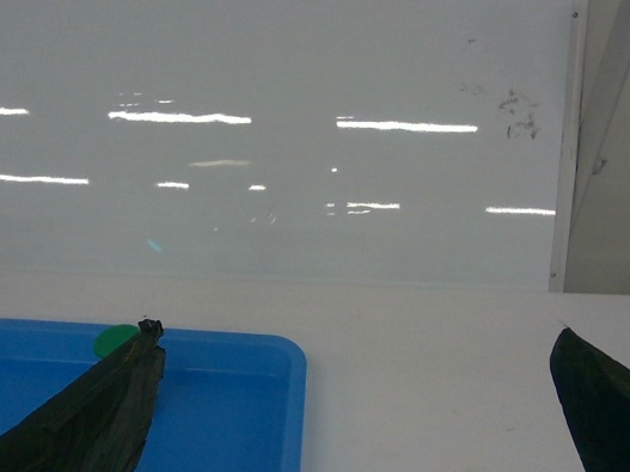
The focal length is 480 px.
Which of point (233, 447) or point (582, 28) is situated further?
point (582, 28)

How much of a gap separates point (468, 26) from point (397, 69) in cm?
9.8

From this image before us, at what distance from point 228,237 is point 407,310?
0.757 feet

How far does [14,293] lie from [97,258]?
96mm

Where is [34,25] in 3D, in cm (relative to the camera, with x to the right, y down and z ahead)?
(-32.6, -24.5, 55.8)

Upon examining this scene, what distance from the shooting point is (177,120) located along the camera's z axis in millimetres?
576

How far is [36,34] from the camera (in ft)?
1.838

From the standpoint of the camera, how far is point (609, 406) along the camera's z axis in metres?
0.082

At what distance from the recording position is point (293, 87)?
574 mm

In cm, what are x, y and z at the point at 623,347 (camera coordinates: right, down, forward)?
(33.2, 12.0, 51.7)

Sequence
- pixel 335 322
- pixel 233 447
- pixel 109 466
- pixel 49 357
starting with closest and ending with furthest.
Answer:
pixel 109 466, pixel 233 447, pixel 49 357, pixel 335 322

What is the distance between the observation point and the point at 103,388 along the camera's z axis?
79mm

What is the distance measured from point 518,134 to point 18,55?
1.991 feet

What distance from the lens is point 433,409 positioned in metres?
0.430

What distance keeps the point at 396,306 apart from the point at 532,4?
39.2cm

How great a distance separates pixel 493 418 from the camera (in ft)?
1.392

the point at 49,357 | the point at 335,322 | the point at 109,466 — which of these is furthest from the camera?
the point at 335,322

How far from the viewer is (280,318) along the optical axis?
52.4cm

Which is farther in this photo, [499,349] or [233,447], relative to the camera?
[499,349]

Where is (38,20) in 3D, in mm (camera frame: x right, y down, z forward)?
(-320, -250, 557)

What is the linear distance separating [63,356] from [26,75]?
34.2 cm

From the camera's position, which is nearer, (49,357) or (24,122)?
(49,357)

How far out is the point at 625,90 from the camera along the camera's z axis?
0.636 metres
